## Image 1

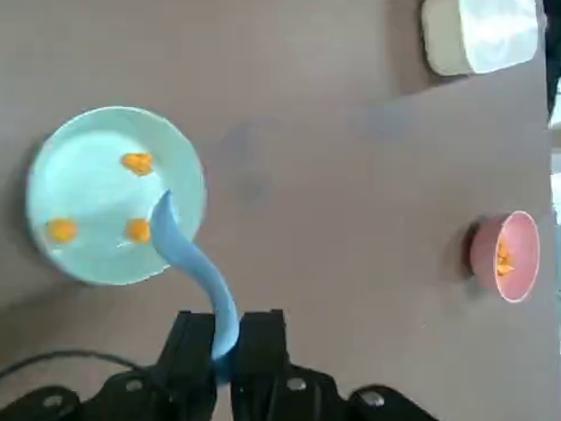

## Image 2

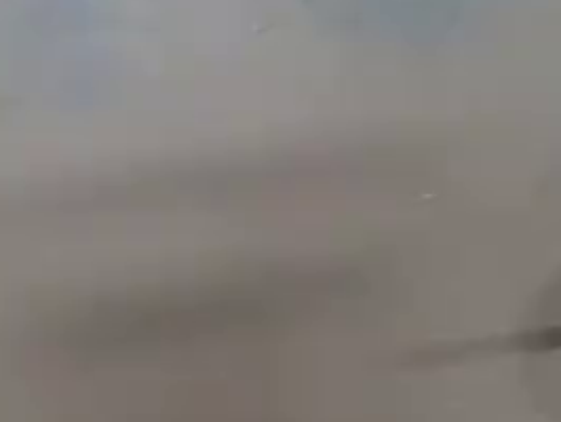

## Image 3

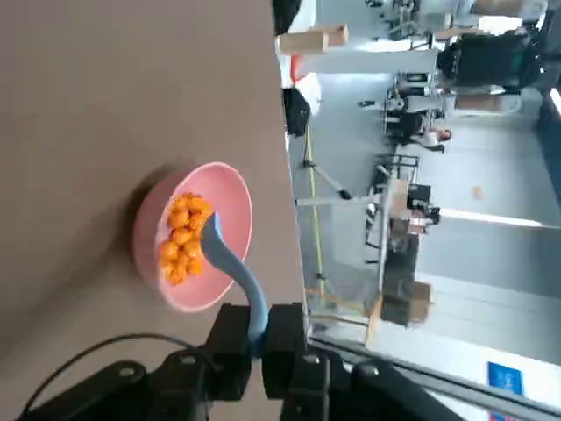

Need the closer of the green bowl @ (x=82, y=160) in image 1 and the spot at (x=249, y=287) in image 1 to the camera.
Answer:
the green bowl @ (x=82, y=160) in image 1
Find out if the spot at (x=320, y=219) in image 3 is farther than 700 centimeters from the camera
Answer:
nope
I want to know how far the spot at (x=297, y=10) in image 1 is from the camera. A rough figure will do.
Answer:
roughly 44 centimeters
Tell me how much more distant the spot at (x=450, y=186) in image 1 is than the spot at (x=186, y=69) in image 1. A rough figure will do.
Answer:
roughly 28 centimeters
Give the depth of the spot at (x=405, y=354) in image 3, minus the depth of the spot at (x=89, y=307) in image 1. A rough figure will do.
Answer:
331 centimeters
